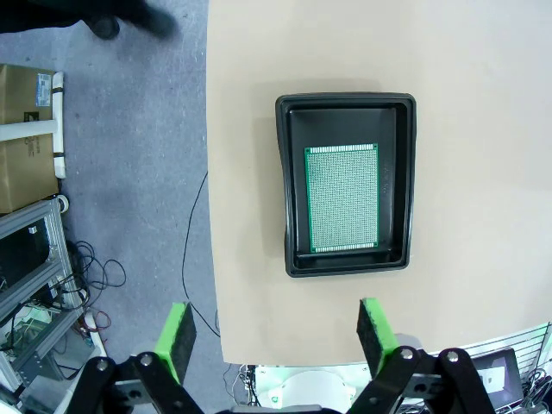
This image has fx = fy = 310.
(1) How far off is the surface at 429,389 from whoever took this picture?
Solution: 8.8 cm
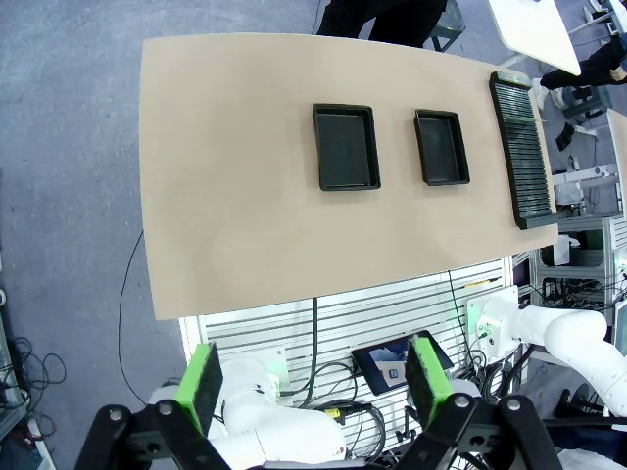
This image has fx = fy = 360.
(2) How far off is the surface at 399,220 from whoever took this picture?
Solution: 79.5 cm
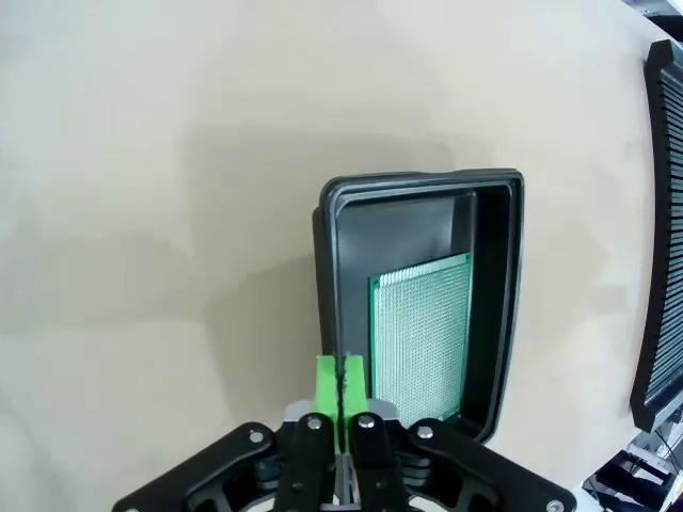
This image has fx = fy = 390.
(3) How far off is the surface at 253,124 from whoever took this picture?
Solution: 18.8 cm
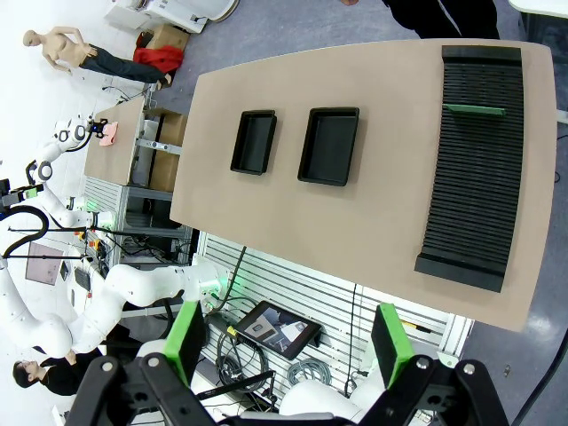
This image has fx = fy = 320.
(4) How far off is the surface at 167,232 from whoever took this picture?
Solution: 222.9 cm
